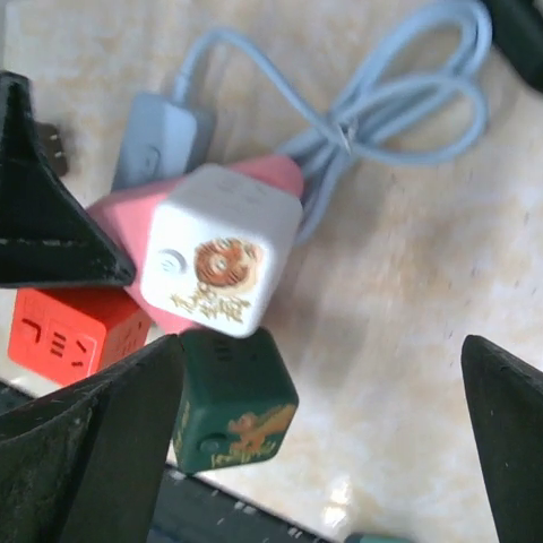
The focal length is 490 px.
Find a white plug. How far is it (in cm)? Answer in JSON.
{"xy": [225, 221], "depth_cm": 20.8}
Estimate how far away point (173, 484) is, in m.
0.397
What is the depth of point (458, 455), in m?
0.314
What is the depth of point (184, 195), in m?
0.212
